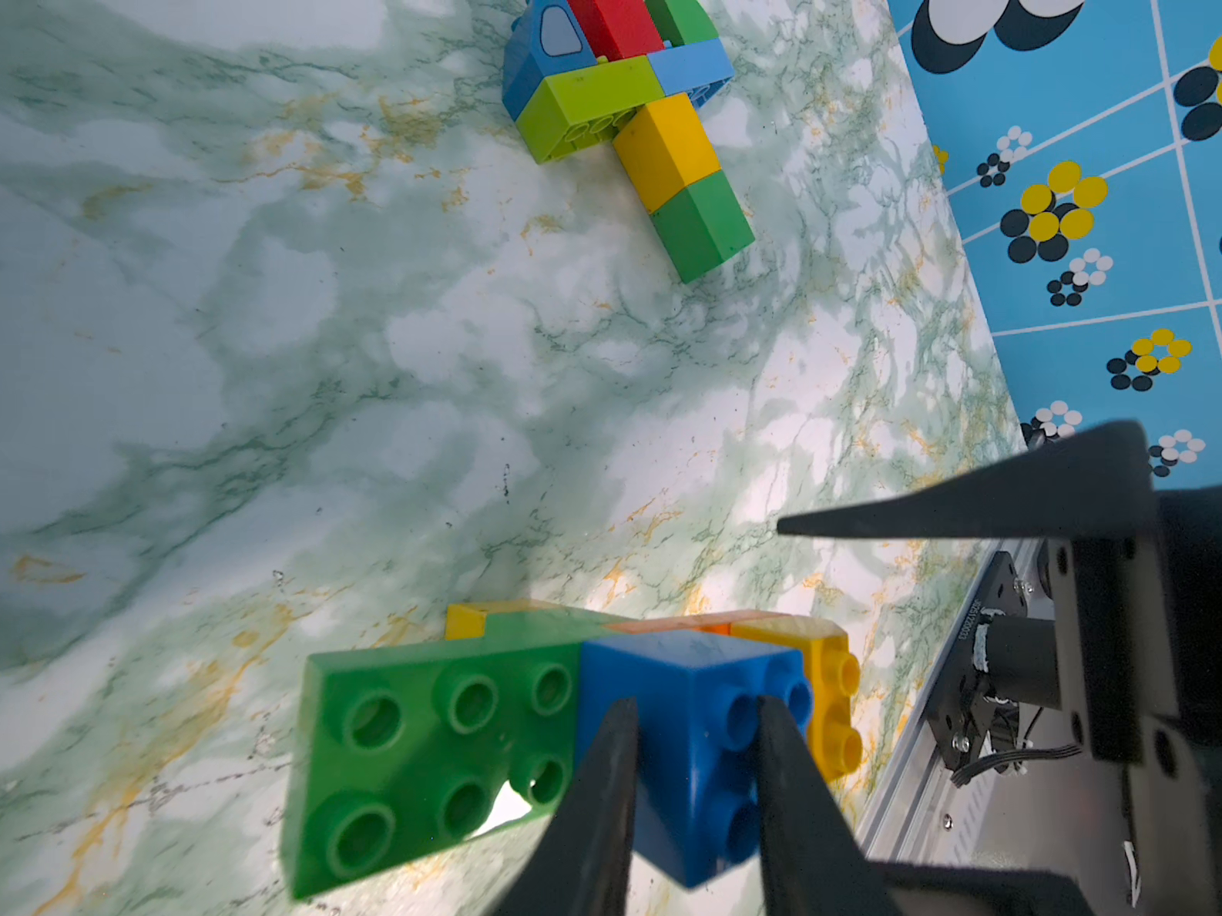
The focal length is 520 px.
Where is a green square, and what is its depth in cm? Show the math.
Location: (699, 223)
Opposite edges: (665, 246), (740, 207)
Span in the image = sqrt((740 - 665)^2 + (246 - 207)^2) = 85 px
True span: about 4.3 cm
Distance = focal length * true span / span in the image = 520 * 4.3 / 85 = 26.3 cm
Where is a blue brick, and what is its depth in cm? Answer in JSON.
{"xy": [694, 679], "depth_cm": 8.6}
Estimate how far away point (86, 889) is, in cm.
12.8
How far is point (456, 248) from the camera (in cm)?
20.7
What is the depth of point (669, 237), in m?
0.273
